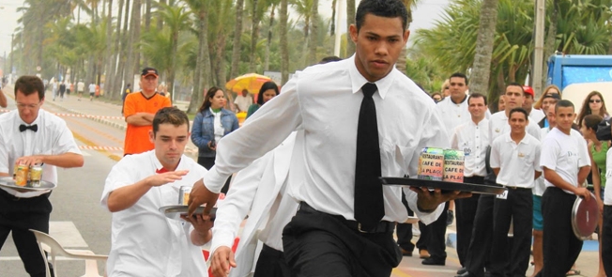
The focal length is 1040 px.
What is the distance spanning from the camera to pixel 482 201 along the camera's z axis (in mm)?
11451

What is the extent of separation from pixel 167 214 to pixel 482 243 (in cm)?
666

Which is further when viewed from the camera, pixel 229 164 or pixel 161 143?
pixel 161 143

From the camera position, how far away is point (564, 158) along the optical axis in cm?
1053

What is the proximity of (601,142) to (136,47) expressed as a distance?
57.8m

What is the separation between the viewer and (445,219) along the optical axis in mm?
12417

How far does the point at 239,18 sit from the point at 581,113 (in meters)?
32.7

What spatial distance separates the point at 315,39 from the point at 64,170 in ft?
72.0

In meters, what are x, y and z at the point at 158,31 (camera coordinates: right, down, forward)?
(-9.56, -6.92, 67.32)

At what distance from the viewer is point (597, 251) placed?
44.8 ft

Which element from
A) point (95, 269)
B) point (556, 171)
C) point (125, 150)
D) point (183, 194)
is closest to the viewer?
point (183, 194)

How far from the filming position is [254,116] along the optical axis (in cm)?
462

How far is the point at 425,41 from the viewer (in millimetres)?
28778

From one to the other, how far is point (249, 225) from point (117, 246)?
4.74 ft

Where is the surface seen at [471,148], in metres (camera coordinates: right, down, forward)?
(1.87, 0.12, 11.76)

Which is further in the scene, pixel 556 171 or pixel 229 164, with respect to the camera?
pixel 556 171

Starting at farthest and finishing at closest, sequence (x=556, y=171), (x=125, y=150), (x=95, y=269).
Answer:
(x=125, y=150)
(x=556, y=171)
(x=95, y=269)

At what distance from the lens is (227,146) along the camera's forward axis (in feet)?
15.4

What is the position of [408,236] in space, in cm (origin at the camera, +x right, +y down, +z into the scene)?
(127, 121, 1294)

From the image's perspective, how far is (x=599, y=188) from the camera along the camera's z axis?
10.9 m

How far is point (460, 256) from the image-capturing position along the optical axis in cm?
1205

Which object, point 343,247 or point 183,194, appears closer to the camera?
point 343,247

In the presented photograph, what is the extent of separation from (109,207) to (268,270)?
1522 millimetres
